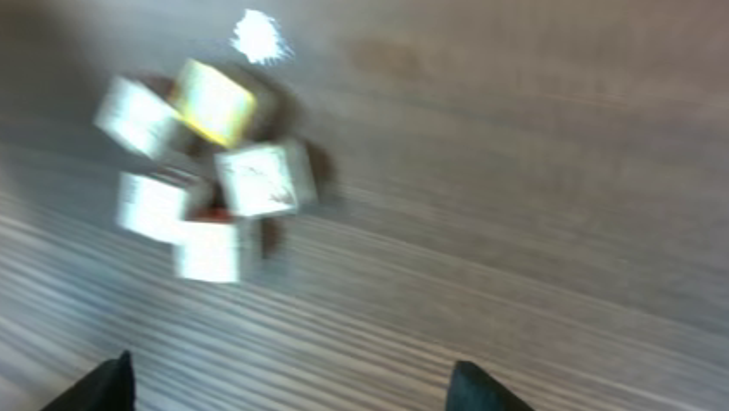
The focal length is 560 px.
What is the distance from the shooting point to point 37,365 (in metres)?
0.36

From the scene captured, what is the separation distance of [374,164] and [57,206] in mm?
204

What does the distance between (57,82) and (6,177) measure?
0.08m

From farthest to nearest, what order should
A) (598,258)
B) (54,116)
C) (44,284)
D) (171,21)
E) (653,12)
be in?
(44,284) > (54,116) > (171,21) > (598,258) > (653,12)

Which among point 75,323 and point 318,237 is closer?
point 318,237

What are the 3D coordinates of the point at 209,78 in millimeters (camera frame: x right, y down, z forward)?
(-73, -60, 257)

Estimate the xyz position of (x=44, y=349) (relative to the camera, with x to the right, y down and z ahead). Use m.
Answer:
(-0.217, 0.099, 0.358)

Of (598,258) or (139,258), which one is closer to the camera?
(598,258)

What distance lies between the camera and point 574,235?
0.27 metres

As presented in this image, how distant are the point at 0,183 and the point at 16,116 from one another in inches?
1.89

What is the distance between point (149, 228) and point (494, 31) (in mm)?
194

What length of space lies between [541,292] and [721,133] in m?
0.10

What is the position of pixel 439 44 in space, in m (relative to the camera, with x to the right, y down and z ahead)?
(0.034, -0.074, 0.261)

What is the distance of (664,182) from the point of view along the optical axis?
0.25m

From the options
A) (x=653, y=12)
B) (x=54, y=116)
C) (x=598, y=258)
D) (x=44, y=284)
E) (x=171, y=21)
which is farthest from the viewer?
(x=44, y=284)

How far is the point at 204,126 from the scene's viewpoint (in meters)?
0.26

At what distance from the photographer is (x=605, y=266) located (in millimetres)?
266

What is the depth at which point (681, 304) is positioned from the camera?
0.861 ft

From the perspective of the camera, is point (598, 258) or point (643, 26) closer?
point (643, 26)

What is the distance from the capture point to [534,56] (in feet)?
0.83

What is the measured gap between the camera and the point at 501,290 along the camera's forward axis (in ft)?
0.92

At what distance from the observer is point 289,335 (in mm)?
311

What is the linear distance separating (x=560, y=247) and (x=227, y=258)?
157mm
